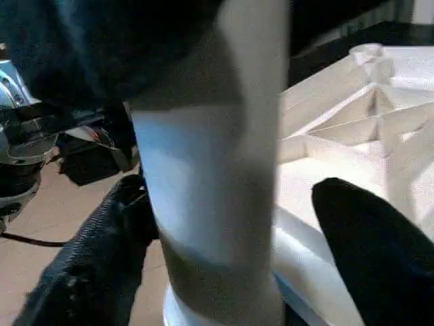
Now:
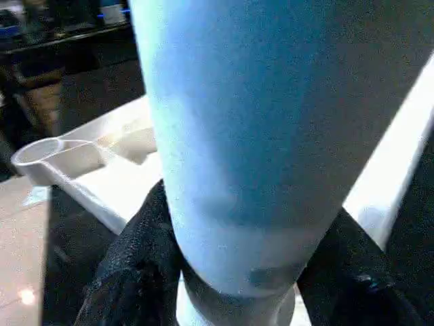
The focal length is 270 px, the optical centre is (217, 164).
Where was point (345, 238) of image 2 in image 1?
on the gripper
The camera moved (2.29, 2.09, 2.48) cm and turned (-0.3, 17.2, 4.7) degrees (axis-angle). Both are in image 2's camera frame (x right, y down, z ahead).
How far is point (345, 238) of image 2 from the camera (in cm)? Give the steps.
Same point in image 1: it moves with the camera, so can't triangulate
Depth by eye ~ 7.4 cm
